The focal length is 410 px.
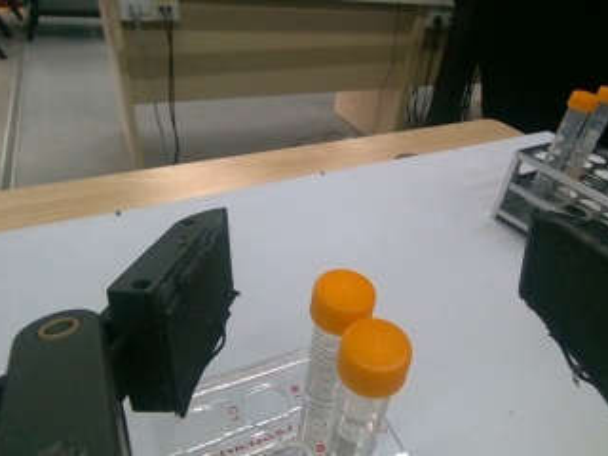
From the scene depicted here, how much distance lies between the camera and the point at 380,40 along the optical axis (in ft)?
5.344

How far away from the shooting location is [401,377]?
0.113 meters

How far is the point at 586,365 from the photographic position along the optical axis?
0.076 meters

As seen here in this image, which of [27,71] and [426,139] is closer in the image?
[426,139]

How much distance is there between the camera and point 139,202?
408 millimetres

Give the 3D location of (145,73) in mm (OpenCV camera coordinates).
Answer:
(-522, -512, 1399)

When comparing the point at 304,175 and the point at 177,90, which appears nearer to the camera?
the point at 304,175

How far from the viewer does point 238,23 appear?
1419 mm

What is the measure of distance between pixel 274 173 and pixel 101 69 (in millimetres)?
2813

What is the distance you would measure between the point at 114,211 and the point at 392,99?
1.625m

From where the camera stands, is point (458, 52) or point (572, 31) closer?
point (572, 31)

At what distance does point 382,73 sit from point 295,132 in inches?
24.71

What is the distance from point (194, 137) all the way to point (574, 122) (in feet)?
6.229

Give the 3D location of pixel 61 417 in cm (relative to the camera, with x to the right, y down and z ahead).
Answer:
(-2.7, 2.1, 4.8)

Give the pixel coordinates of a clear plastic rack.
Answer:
(249, 399)

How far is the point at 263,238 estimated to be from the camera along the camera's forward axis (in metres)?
0.346

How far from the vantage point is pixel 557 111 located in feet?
3.859

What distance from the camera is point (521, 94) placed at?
1293 millimetres
